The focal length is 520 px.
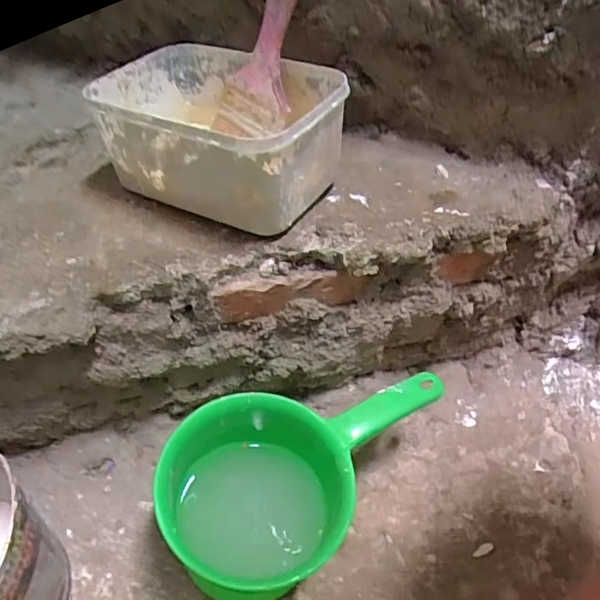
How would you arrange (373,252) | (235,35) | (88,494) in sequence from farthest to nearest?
(235,35) > (88,494) > (373,252)

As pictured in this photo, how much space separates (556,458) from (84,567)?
44.6 centimetres

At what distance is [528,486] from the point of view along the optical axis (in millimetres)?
497

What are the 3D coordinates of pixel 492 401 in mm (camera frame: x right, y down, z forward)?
(205, 109, 554)

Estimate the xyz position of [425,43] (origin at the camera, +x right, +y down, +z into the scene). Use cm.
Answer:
(10.8, -22.0, 44.6)

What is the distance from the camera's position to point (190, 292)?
0.397m

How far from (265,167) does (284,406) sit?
0.186 m

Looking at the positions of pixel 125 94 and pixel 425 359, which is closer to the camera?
pixel 125 94

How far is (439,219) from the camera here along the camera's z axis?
0.428m

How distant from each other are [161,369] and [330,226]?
182 millimetres

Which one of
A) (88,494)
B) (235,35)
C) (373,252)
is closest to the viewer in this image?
(373,252)

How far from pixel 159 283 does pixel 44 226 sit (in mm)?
119

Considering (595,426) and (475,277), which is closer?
(475,277)

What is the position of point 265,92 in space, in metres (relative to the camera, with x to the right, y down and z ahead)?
(-0.029, -0.175, 0.437)

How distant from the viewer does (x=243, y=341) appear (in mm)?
448

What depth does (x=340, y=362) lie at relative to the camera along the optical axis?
0.487 m

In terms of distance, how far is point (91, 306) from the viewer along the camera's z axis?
0.375 m

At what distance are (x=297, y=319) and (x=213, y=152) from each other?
0.156m

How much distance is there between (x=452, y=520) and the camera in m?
0.472

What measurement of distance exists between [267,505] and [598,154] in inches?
16.07

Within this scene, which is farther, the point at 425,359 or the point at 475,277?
the point at 425,359

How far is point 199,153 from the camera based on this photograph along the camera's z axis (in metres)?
0.368

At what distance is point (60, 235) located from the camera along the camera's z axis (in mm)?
414
